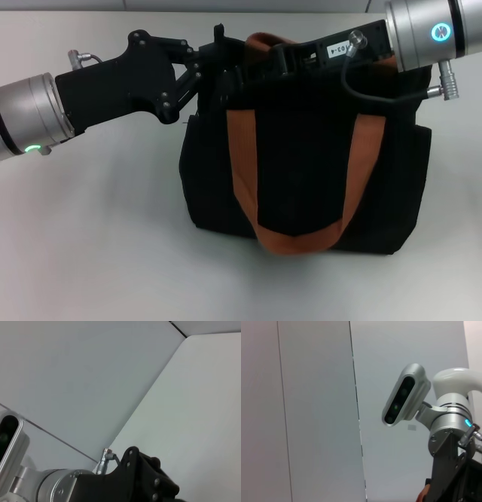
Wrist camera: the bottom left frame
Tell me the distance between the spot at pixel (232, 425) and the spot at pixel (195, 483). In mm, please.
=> Somewhere around 110 mm.
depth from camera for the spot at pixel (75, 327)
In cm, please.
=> About 70.6 cm.
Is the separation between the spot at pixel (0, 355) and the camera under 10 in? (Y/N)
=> N
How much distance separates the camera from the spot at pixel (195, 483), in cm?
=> Depth: 48.6 cm.
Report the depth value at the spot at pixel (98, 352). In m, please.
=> It's about 0.740 m away.
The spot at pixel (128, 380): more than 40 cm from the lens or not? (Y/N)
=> Y
